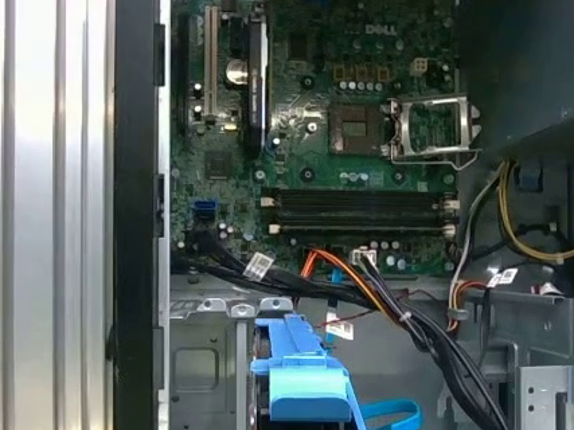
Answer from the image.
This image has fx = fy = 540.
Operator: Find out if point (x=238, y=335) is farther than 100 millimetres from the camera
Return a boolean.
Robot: True
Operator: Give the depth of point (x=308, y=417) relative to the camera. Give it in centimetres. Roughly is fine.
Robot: 11 centimetres
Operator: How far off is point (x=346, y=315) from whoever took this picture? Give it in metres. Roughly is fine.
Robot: 0.38 metres
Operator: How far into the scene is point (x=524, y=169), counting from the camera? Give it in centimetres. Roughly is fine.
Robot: 47 centimetres
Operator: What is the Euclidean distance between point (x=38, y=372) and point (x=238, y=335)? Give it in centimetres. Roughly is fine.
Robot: 22 centimetres
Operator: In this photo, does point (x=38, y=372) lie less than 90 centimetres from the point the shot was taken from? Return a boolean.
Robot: True
